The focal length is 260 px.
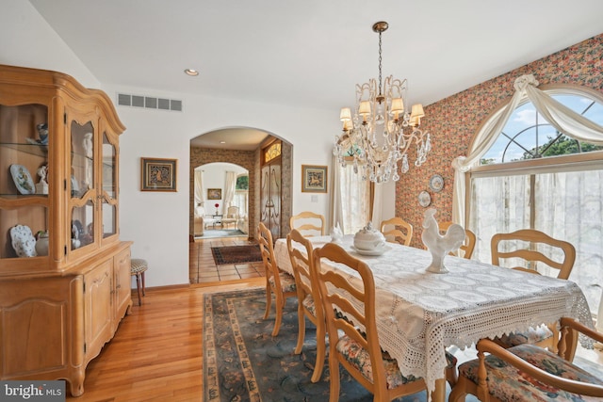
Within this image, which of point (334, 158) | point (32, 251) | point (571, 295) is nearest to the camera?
point (571, 295)

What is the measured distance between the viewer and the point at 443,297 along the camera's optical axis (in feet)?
4.16

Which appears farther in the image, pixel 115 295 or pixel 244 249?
pixel 244 249

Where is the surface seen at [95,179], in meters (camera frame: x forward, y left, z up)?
(2.22, 1.76, 0.18)

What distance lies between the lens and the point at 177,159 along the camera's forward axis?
3680mm

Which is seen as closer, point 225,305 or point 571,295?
point 571,295

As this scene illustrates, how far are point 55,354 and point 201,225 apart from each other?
739cm

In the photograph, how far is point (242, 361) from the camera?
6.61 feet

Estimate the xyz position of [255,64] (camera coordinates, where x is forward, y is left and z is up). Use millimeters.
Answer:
(2877, 504, 1507)

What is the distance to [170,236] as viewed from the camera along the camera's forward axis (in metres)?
3.67

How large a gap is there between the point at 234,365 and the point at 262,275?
2366 millimetres

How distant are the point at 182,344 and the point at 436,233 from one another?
7.49 feet

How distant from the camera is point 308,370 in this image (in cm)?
192

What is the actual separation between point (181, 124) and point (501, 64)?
4.00 meters

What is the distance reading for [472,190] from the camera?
138 inches

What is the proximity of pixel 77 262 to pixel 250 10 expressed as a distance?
7.36 ft

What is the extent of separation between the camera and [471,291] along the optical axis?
136 cm

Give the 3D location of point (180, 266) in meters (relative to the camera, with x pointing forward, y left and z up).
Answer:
(3.71, 1.72, -0.94)

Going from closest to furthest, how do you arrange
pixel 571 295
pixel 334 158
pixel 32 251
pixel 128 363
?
pixel 571 295, pixel 32 251, pixel 128 363, pixel 334 158

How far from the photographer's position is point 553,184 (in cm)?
268

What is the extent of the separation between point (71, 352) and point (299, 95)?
3.56m

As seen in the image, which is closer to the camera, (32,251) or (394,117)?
(32,251)

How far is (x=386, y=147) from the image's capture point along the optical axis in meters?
2.22
